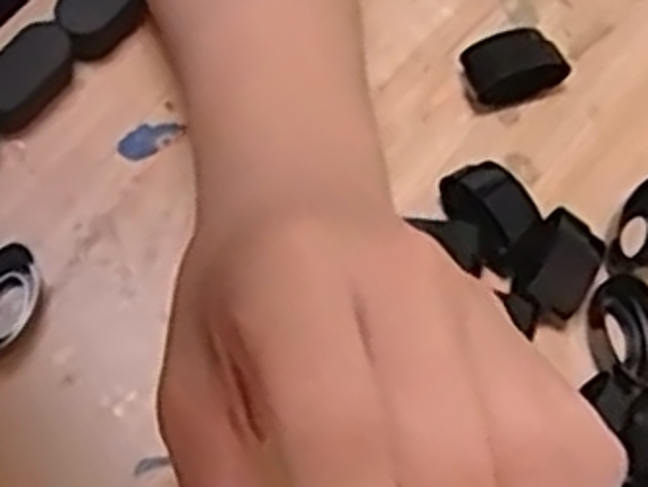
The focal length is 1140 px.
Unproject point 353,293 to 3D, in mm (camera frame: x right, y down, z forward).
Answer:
(5, 9, 205)

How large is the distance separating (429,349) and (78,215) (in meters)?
0.188

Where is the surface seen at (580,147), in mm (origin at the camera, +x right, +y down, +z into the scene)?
(86, -33, 393)

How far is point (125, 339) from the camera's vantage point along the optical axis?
1.145 ft

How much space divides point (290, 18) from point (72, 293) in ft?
0.381

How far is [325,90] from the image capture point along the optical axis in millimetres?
288

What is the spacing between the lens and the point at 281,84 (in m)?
0.286

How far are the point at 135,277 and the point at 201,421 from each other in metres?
0.129

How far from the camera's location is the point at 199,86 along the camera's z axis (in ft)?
0.966

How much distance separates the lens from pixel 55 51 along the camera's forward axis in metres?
0.361

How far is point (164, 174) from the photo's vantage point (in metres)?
0.370

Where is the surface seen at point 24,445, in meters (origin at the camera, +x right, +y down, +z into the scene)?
(-0.089, 0.060, 0.334)

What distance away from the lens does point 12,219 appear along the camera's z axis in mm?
355

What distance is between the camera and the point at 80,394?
1.115ft

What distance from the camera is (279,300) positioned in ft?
0.659
